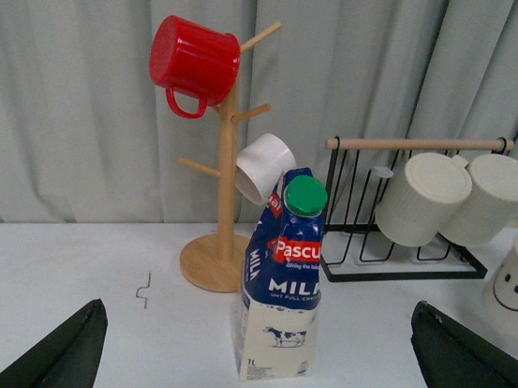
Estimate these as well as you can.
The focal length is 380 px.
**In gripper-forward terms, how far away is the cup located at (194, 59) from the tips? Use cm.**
The cup located at (194, 59): 30.0 centimeters.

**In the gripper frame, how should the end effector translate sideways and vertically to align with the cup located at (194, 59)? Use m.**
The sideways and vertical offset from the gripper's axis to the cup located at (194, 59) is 0.031 meters to the left and 0.029 meters up.

